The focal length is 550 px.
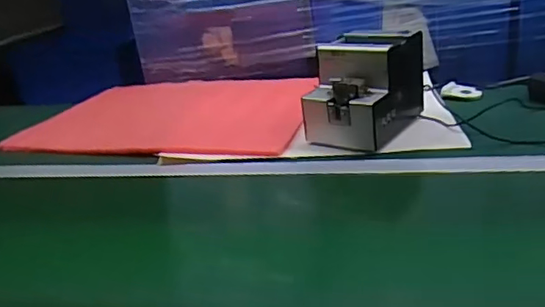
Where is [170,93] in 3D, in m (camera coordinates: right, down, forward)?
(-0.217, -0.128, 1.163)

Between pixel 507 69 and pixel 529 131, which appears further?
pixel 507 69

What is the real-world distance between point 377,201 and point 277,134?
0.33 m

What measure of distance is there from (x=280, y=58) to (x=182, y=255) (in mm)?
628

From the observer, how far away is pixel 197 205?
142.5 cm

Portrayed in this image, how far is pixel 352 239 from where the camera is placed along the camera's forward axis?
1.30m

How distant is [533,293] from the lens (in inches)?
43.70

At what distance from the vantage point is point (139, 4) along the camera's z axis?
1221mm

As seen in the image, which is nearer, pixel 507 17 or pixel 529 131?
pixel 529 131

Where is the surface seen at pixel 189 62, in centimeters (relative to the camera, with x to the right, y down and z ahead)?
(-19.1, -20.7, 124.7)

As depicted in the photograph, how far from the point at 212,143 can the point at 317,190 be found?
32.4 centimetres

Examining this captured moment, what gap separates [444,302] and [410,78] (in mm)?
581

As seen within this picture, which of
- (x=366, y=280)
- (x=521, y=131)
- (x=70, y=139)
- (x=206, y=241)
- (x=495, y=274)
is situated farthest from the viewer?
(x=206, y=241)

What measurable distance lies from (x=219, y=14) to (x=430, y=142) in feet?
1.93

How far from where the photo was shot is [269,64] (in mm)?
1240

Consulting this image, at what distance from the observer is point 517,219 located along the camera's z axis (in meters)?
1.13

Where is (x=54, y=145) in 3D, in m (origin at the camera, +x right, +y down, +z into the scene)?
(-0.409, -0.014, 1.024)

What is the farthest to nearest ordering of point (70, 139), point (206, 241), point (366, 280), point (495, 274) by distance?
1. point (206, 241)
2. point (366, 280)
3. point (495, 274)
4. point (70, 139)

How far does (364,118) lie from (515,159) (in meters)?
0.22

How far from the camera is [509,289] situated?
113.8 centimetres

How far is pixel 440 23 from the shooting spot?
113.5 cm

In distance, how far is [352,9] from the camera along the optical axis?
117.2 cm

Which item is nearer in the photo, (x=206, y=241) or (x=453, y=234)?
(x=453, y=234)
